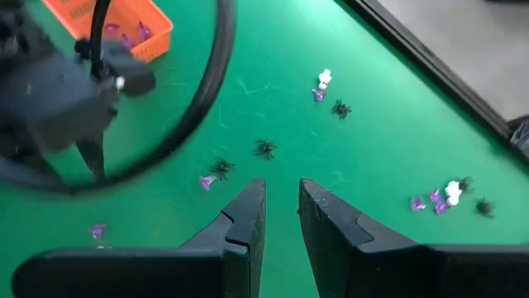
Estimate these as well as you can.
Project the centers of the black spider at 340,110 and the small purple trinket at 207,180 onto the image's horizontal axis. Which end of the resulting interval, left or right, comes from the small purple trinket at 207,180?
left
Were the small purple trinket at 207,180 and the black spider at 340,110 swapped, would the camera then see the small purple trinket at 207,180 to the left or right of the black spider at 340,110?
right
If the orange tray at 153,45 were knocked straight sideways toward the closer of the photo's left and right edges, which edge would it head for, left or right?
left
